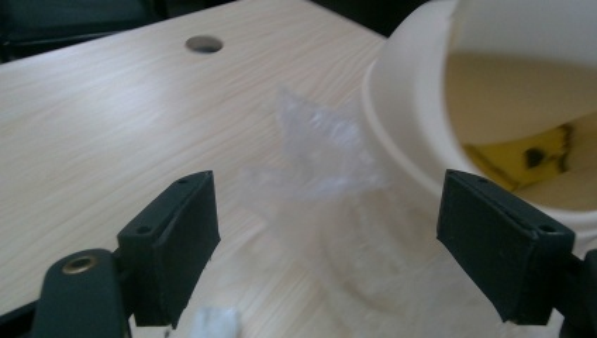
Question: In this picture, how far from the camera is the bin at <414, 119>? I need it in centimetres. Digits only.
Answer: 12.4

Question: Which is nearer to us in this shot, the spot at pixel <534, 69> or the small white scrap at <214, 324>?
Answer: spot at pixel <534, 69>

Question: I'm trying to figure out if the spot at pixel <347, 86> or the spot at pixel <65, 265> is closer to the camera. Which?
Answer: spot at pixel <65, 265>

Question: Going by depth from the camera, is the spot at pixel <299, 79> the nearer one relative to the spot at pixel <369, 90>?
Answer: No

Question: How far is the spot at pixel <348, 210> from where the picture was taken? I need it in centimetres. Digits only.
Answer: 26.8

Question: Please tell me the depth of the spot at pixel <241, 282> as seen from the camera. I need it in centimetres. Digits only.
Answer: 21.9

